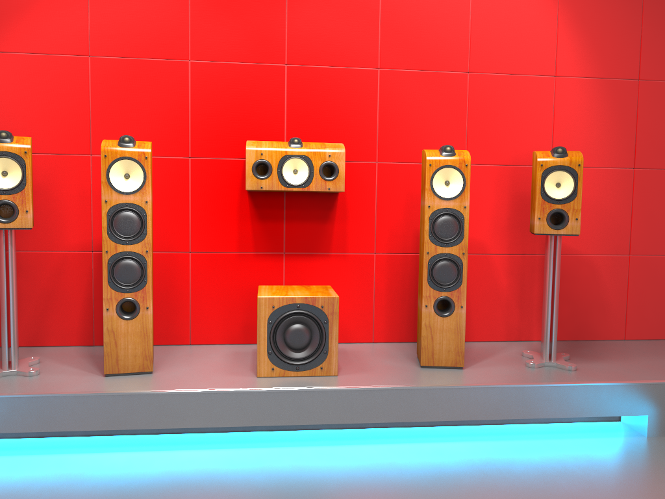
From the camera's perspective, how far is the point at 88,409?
7.51ft

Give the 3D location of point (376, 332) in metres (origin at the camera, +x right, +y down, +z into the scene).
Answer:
(0.24, 0.47, 3.21)

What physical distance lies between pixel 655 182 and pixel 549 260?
42.8 inches

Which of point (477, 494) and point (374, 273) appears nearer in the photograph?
point (477, 494)

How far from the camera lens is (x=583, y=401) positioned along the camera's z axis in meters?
2.53

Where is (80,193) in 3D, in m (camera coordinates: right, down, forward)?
(-1.30, -0.29, 2.98)

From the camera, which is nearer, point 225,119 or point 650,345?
point 225,119

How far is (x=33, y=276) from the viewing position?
9.79 feet

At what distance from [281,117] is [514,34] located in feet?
4.49

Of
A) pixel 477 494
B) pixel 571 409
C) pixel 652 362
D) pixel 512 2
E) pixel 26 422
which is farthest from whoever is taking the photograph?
pixel 512 2

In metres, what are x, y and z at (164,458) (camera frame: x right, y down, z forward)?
(-0.67, 0.83, 2.28)

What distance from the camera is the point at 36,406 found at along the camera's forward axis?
7.43 feet

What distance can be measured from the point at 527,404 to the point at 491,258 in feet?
3.22

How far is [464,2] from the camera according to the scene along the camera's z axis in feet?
10.3

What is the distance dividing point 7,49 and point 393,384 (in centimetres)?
250

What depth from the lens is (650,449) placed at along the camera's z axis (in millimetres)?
2446

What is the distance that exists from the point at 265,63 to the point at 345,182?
2.48ft

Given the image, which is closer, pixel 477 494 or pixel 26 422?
pixel 477 494

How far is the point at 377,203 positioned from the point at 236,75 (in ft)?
3.31

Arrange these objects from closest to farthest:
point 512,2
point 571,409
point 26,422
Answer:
point 26,422 → point 571,409 → point 512,2

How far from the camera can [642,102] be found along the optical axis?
3.28 metres

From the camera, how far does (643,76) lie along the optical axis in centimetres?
327

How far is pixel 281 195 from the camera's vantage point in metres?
3.10
